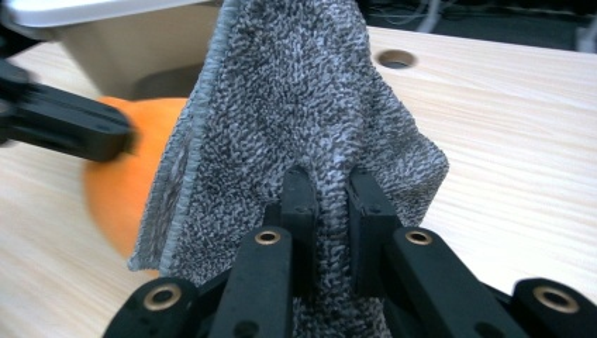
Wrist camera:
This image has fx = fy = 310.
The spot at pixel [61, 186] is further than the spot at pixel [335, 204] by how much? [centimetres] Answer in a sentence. The spot at pixel [61, 186] is farther by 19.2 cm.
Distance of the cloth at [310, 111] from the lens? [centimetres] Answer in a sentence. That's 10.1 cm.
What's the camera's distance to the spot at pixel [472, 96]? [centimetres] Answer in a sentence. I'd say 32.8 cm.
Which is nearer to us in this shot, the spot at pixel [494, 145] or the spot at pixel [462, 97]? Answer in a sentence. The spot at pixel [494, 145] is closer to the camera.
